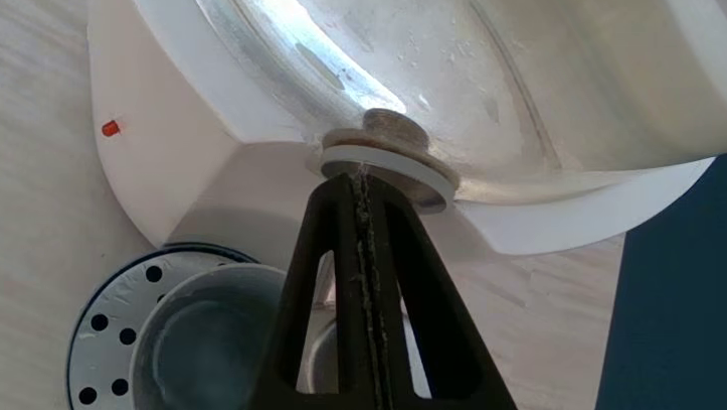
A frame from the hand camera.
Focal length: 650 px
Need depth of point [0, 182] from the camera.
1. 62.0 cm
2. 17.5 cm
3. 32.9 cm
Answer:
3. 32.9 cm
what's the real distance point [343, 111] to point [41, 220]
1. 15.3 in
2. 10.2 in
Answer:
2. 10.2 in
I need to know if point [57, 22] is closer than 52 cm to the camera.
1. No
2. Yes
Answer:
2. Yes
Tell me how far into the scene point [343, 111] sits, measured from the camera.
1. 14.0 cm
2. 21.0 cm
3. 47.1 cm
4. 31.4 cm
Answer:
1. 14.0 cm
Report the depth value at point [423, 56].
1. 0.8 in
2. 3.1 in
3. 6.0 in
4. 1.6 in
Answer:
3. 6.0 in
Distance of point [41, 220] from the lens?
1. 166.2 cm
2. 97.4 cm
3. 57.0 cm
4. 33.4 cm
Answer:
4. 33.4 cm
